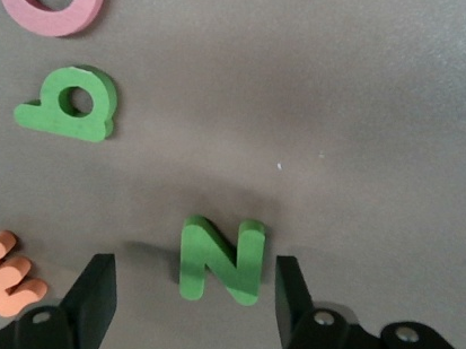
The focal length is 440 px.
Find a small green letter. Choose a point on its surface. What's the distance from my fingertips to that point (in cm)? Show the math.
Where the fingertips would meet: pixel (193, 292), depth ≈ 16.4 cm
Small green letter: pixel (203, 246), depth ≈ 15.7 cm
Forward = object depth - fingertip depth = 15.7 - 16.4 = -0.7 cm
Right of the fingertips ≈ 0.4 cm
Down from the fingertips ≈ -1.9 cm
Straight-line distance = √(forward² + right² + down²) = √((-0.7)² + 0.4² + (-1.9)²) = 2.1 cm
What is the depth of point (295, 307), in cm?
12.2
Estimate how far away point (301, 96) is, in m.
0.15
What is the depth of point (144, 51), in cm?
14.6
